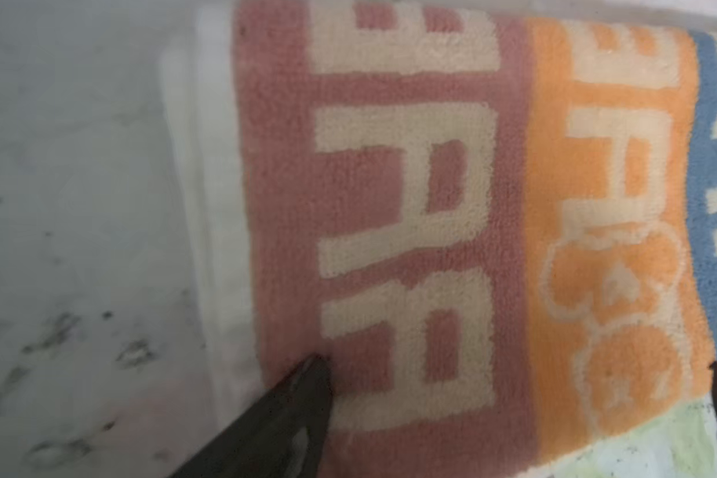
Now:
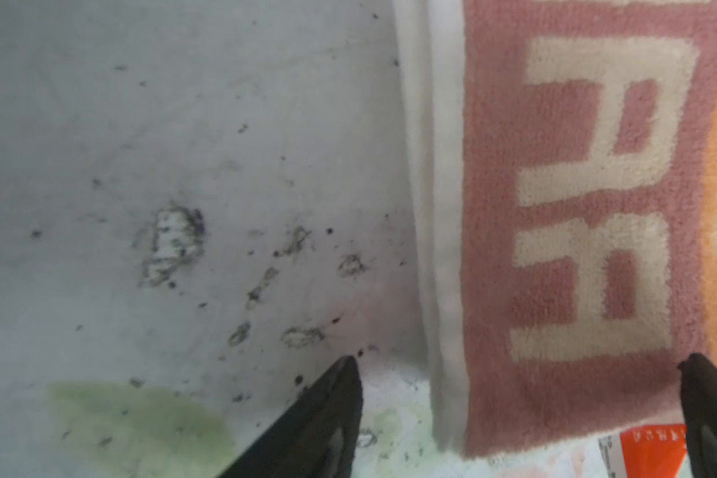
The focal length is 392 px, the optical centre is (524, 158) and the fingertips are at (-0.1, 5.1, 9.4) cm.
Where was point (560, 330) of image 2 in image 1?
[375, 399]
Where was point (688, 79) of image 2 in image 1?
[491, 138]
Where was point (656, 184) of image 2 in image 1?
[475, 239]
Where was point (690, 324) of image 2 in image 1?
[513, 378]
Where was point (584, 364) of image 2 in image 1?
[401, 432]
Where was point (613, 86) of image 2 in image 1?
[415, 150]
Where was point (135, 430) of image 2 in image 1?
out of view
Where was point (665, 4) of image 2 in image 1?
[453, 73]
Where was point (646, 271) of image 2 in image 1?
[469, 328]
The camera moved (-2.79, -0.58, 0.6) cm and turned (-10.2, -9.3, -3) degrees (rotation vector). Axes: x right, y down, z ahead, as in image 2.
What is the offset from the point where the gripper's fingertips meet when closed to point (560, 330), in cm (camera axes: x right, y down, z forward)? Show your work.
Match in image 1: (375, 399)
Lens distortion: small
With the camera's turn undone = (375, 399) rotated by (10.2, 9.3, 3) degrees = (444, 298)
Shift in x = 444 - 560 = -116 px
Pixels from centre = 444 - 524 = -80 px
Depth = (focal length * move right - pixels from centre * move ahead) / shift = (392 * (-2.79) - (-80) * 0.6) / (-116) = (-1093.68 - (-48)) / (-116) = -1045.68 / (-116) = 9.0 cm
Right of the camera ~ 0.8 cm
Down from the camera ~ 3.7 cm
Offset = (right, down, depth) - fingertips = (0.8, 3.7, 9.0) - (-0.1, 5.1, 9.4) = (0.9, -1.4, -0.4) cm
Is that point where the fingertips would close? maybe
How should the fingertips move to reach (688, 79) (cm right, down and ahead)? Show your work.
Match in image 1: (491, 138)
Lens distortion: small
With the camera's turn undone = (491, 138) rotated by (10.2, 9.3, 3) degrees = (558, 66)
Shift in x = 558 - 688 = -130 px
Pixels from centre = 558 - 524 = 34 px
Depth = (focal length * move right - pixels from centre * move ahead) / shift = (392 * (-2.79) - 34 * 0.6) / (-130) = (-1093.68 - 20.4) / (-130) = -1114.08 / (-130) = 8.6 cm
Right of the camera = (x - centre x) * depth / focal length = (688 - 524) * 8.6 / 392 = 3.6 cm
Down from the camera = (y - centre y) * depth / focal length = (79 - 158) * 8.6 / 392 = -1.7 cm
Offset = (right, down, depth) - fingertips = (3.6, -1.7, 8.6) - (-0.1, 5.1, 9.4) = (3.7, -6.8, -0.8) cm
Is that point where the fingertips would close? no
